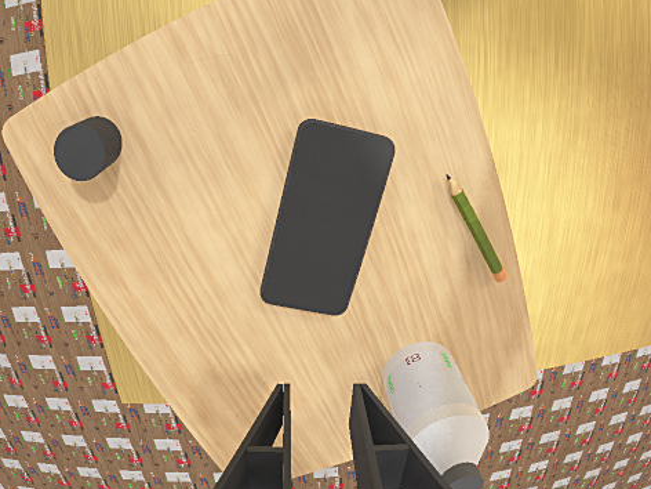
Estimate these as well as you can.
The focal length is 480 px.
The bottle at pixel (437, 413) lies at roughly 337mm from the camera.
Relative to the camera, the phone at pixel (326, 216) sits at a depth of 355mm.
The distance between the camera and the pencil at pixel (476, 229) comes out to 370mm.
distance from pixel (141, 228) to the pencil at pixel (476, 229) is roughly 264mm
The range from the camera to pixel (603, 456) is 1799mm.
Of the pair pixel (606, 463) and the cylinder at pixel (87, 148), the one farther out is pixel (606, 463).
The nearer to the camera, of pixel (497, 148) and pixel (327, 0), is pixel (327, 0).
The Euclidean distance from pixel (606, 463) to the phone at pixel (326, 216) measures 2244mm.
